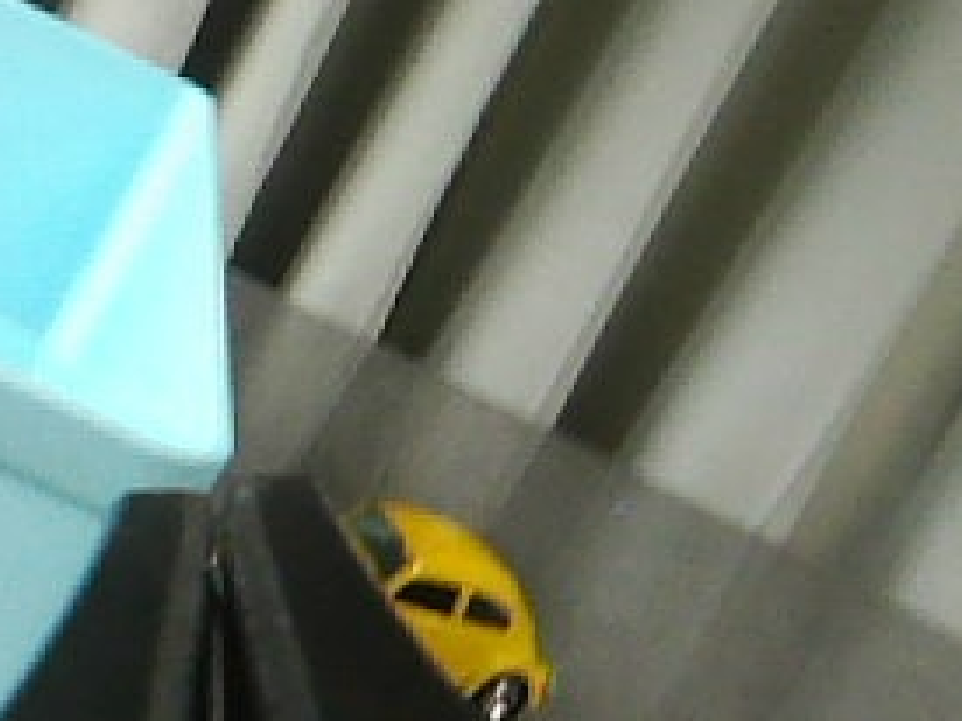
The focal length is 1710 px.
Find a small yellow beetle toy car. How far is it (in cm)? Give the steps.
Position in the image: (435, 568)
Endpoints: (381, 501), (541, 700)
Size in pixels = √((541 − 381)² + (700 − 501)²) = 255 px
Real size ≈ 7.3 cm
Distance = focal length × real size ÷ size in pixels = 1710 × 7.3 ÷ 255 = 49.0 cm
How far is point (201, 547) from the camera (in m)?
0.107
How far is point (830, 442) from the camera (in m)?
0.814
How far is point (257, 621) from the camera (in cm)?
9.5
